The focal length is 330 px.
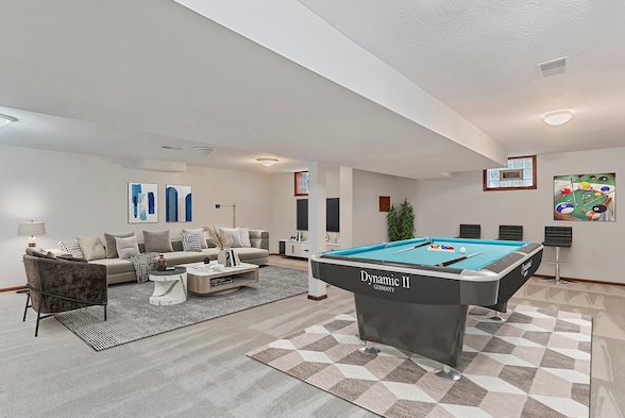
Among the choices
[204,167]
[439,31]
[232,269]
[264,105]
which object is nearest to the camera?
[439,31]

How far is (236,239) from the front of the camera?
815cm

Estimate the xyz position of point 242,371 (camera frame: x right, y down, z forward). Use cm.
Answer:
(-60, 139, 283)

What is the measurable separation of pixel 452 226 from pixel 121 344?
7.13 meters

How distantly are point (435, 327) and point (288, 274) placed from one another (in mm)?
4515

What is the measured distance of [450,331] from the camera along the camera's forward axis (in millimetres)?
2748

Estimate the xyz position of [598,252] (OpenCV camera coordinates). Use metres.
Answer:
(5.35, 0.82, 6.38)

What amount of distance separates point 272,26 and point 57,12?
0.89 meters

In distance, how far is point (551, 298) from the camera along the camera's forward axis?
5359mm

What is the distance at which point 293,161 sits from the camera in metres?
7.48

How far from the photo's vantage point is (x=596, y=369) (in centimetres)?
297

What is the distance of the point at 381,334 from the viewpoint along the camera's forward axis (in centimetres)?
315

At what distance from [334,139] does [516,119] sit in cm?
234

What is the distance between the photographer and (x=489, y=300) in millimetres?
2285

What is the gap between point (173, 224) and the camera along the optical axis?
7.94m

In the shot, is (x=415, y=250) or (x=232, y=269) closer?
(x=415, y=250)

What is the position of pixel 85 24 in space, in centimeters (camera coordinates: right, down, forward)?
(-97, -78, 140)

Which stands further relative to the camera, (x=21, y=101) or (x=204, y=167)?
(x=204, y=167)

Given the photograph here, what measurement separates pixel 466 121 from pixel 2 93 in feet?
14.6

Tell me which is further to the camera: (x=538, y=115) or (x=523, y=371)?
(x=538, y=115)

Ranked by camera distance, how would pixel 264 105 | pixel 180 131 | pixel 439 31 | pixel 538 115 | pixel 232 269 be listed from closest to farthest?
pixel 439 31
pixel 264 105
pixel 180 131
pixel 538 115
pixel 232 269

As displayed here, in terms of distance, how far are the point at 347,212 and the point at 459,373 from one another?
4318mm

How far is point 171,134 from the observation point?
3.35 m
